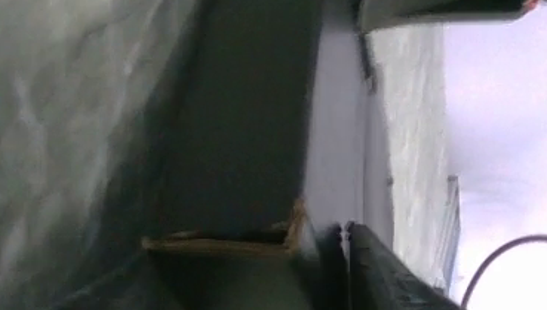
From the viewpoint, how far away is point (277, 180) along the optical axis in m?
0.115

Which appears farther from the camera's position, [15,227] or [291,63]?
[291,63]

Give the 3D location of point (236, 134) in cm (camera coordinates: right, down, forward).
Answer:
(-0.7, -0.4, 12.5)

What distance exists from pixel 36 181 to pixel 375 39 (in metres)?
0.265

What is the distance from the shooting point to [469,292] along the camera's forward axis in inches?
27.25

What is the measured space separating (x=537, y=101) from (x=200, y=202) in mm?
640

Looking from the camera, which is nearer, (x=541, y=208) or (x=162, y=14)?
(x=162, y=14)

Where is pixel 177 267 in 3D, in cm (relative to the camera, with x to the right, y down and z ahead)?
(-1.7, 2.0, 11.4)

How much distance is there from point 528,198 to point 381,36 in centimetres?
45.5

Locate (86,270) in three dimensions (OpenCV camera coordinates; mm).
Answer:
(-36, 23, 126)

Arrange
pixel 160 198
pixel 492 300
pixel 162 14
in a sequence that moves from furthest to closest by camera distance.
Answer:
pixel 492 300 > pixel 162 14 > pixel 160 198

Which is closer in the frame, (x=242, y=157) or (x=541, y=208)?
(x=242, y=157)

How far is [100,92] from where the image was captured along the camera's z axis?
129mm

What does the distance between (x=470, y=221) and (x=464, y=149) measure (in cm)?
10.1

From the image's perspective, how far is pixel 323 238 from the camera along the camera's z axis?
0.123m

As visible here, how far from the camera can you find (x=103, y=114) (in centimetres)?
13.0

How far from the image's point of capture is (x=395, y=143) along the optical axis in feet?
1.325

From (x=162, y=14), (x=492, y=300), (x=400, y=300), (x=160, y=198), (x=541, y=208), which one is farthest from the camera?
(x=492, y=300)

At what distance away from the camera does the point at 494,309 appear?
825mm

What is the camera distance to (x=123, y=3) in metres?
0.135

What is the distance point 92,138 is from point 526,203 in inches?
27.55

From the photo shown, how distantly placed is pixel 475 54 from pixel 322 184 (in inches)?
23.42

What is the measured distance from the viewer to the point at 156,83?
5.82 inches
